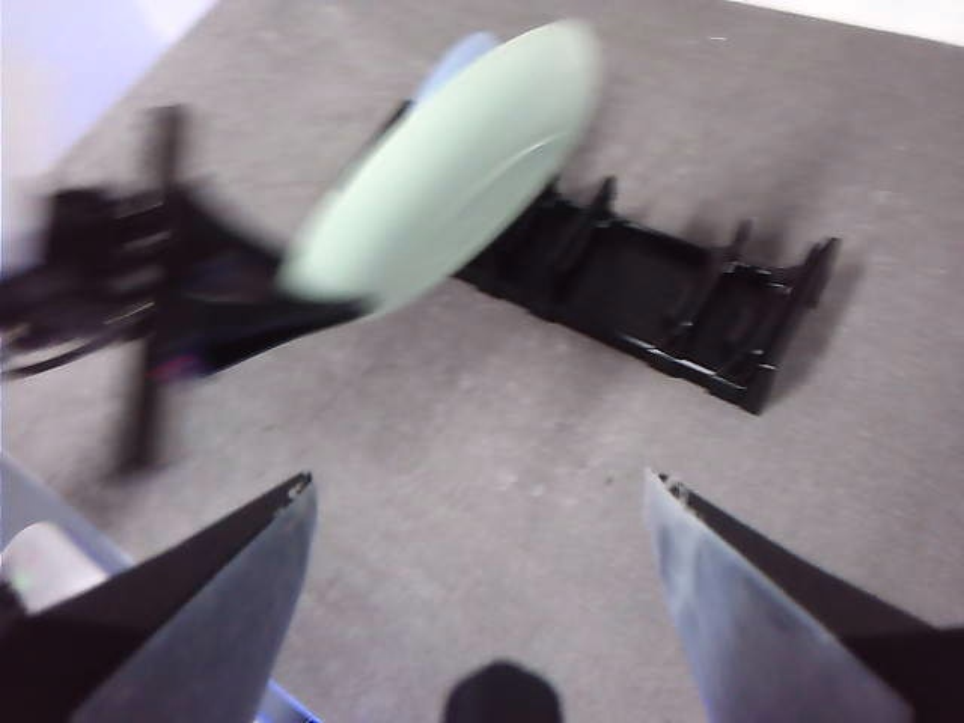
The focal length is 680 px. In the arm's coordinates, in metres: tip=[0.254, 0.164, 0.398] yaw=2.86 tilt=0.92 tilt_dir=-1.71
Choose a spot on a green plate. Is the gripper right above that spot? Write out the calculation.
Green plate: at (445, 167)
Going straight down, the gripper lands at: (587, 683)
Error right in the image: about -0.046 m
Error up in the image: about 0.210 m
Image right, in the arm's axes = (cos(yaw), sin(yaw)) = (cos(2.86), sin(2.86)) = (-0.961, 0.278)
Image up, in the arm's axes = (-sin(yaw), cos(yaw)) = (-0.278, -0.961)
Move = error right * image right + error up * image up = -0.046 * (-0.961, 0.278) + 0.210 * (-0.278, -0.961) = (-0.014, -0.215) m
Goal = tip + move = (0.254, 0.164) + (-0.014, -0.215) = (0.240, -0.051) m
Length of the move = sqrt((-0.014)^2 + (-0.215)^2) = 0.215 m
Lined up (within 0.02 m)? 0.215 >= 0.02, so no
